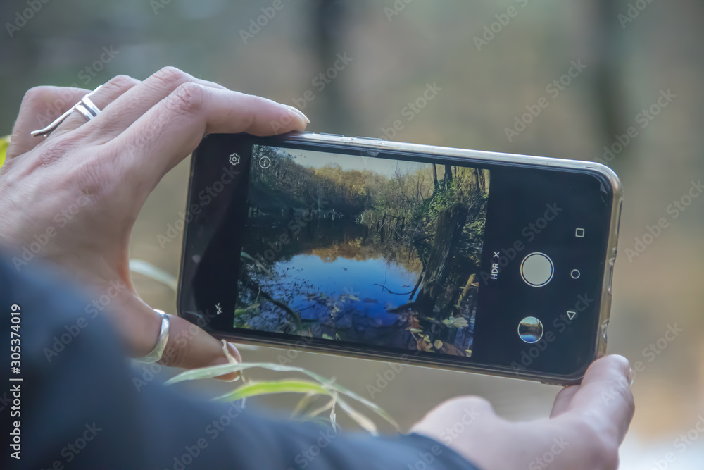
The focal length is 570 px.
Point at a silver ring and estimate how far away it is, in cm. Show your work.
Location: (78, 107)
Endpoints: (32, 136), (102, 85)
Size in the image = √((102 - 32)² + (136 - 85)²) = 87 px
True size ≈ 3.1 cm
Depth = focal length · true size / size in the image = 570 · 3.1 / 87 = 20.3 cm
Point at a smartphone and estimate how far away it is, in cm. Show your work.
Location: (400, 252)
Endpoints: (175, 227), (612, 273)
Size in the image = √((612 - 175)² + (273 - 227)²) = 439 px
True size ≈ 16.0 cm
Depth = focal length · true size / size in the image = 570 · 16.0 / 439 = 20.8 cm
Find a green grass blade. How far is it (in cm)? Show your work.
Location: (278, 368)
Endpoints: (166, 381), (396, 423)
Size in the image = √((396 - 166)² + (423 - 381)²) = 234 px
True size ≈ 7.1 cm
Depth = focal length · true size / size in the image = 570 · 7.1 / 234 = 17.3 cm
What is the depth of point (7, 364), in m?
0.112
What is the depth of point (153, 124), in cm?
19.1
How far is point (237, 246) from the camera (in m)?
0.212
